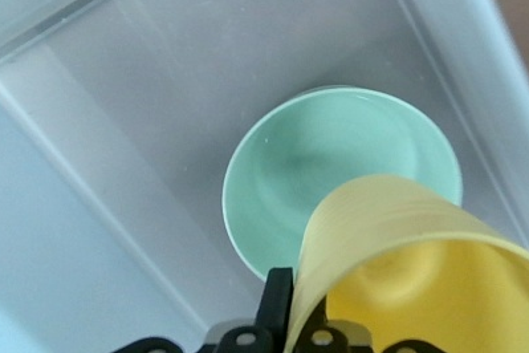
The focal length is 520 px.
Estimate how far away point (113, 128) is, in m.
0.285
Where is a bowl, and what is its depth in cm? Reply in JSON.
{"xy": [326, 165], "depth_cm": 30.2}
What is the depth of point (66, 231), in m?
0.275
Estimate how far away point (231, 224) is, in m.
0.254
